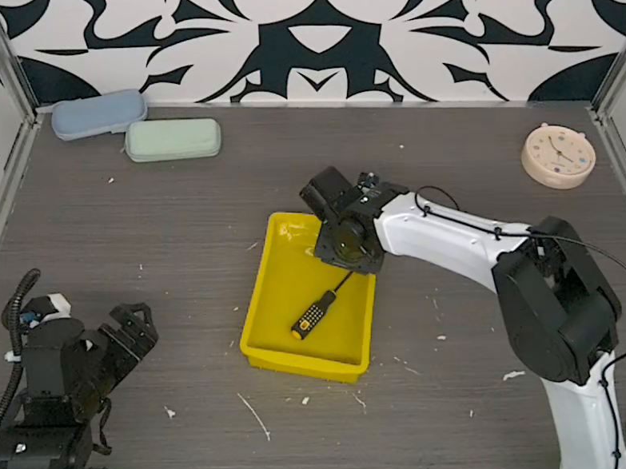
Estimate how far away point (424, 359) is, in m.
0.905
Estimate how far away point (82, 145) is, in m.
1.185
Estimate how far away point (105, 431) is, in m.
0.711
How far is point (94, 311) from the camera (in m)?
0.758
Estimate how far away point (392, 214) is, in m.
0.690
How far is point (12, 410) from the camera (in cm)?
61.2
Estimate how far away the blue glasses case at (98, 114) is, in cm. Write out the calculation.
Actual size ≈ 18.4 cm
Endpoints: (50, 124), (145, 104)
Size in the image = sqrt((145 - 50)^2 + (124 - 104)^2) = 97 px
Focal length ≈ 610 px
Distance from the camera = focal length * actual size / size in the image = 610 * 18.4 / 97 = 115.7 cm
